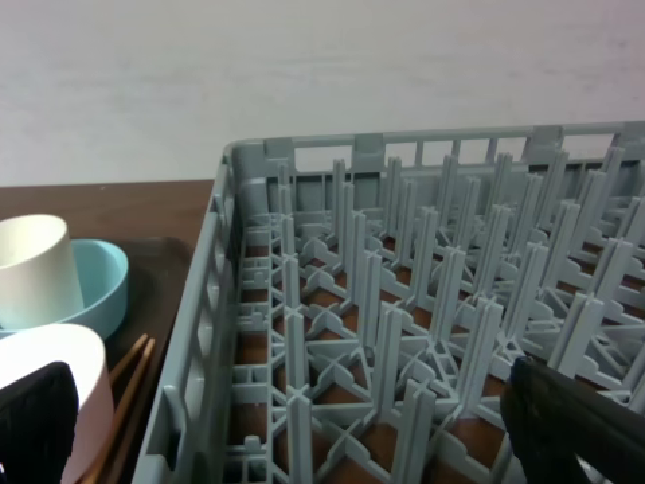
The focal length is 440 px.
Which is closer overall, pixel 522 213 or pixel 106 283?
pixel 106 283

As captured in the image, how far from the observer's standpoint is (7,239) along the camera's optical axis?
30.7 centimetres

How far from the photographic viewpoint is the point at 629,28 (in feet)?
1.725

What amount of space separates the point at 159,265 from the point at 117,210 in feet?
0.519

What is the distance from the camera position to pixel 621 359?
31.4cm

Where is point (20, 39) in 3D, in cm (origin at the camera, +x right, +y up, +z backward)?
(-36.4, 24.5, -49.0)

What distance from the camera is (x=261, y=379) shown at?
0.929ft

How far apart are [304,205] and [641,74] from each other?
0.439 meters

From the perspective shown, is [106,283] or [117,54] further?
[117,54]

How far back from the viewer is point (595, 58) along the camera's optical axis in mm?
540

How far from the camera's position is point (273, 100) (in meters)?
0.543

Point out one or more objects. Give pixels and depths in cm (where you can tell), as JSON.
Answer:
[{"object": "chopsticks", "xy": [135, 377], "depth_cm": 29.4}, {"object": "grey rack", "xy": [434, 269]}]

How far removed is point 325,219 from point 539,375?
37.3 cm

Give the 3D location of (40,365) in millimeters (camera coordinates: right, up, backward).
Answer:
(-180, -79, -262)

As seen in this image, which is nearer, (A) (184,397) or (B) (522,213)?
(A) (184,397)

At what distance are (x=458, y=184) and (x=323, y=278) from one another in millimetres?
165

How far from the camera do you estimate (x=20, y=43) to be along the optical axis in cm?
49.2

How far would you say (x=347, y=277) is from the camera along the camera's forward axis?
1.279 ft
